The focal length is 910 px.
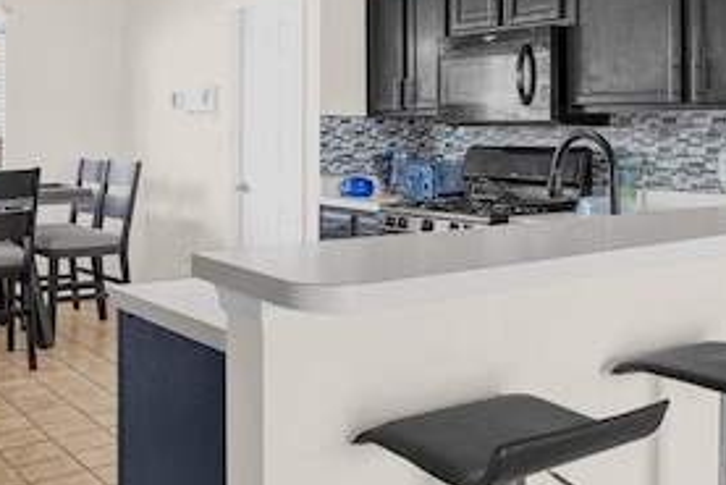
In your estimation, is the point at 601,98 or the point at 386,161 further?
the point at 386,161

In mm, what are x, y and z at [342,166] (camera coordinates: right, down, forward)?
(-110, -434, 5081)

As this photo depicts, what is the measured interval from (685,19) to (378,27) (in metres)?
2.09

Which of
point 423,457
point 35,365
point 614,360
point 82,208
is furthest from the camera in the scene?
point 82,208

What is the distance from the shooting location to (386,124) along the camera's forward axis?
521 cm

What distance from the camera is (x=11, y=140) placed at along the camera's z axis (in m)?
6.53

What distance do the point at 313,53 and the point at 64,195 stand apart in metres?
1.67

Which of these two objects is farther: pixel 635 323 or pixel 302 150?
pixel 302 150

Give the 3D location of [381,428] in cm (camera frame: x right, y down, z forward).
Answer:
(3, 29, 148)

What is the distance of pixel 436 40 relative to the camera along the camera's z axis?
14.8ft

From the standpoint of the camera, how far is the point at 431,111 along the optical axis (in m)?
4.59

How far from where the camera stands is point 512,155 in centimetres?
444

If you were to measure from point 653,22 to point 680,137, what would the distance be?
1.97ft

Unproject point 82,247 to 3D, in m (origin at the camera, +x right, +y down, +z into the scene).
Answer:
(-1.66, 0.01, 5.58)

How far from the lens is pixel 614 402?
194 cm

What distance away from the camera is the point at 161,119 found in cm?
659

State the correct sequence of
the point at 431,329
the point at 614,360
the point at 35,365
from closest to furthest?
the point at 431,329 → the point at 614,360 → the point at 35,365

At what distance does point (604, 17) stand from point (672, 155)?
674 millimetres

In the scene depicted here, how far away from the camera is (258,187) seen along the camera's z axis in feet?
18.8

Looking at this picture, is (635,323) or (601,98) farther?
(601,98)

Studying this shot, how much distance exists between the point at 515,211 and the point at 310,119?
1649 mm

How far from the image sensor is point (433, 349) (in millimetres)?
1631

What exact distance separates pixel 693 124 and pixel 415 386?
8.30 ft
